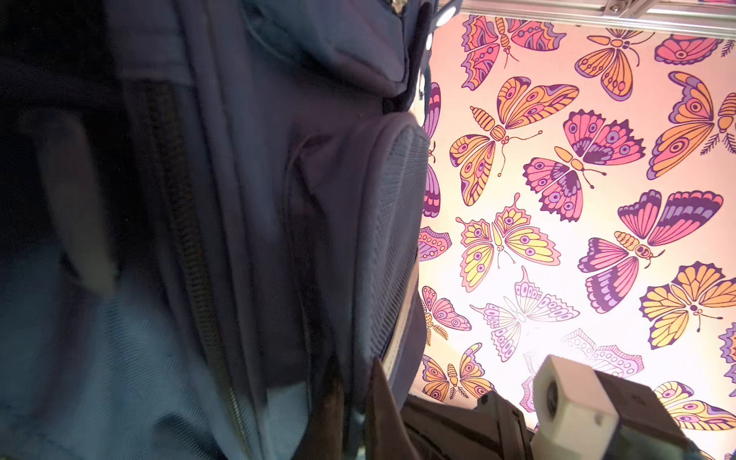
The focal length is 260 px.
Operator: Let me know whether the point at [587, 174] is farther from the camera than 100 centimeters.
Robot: No.
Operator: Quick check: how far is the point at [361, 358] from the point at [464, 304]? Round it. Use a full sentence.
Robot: A straight line from the point at [361, 358] to the point at [464, 304] would be 75 centimeters long.
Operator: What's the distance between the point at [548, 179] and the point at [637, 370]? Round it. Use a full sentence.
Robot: The real-world distance between the point at [548, 179] and the point at [637, 370] is approximately 49 centimeters.
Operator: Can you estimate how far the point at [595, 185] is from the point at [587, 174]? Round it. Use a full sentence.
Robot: The point at [595, 185] lies at a distance from the point at [587, 174] of about 3 centimeters.
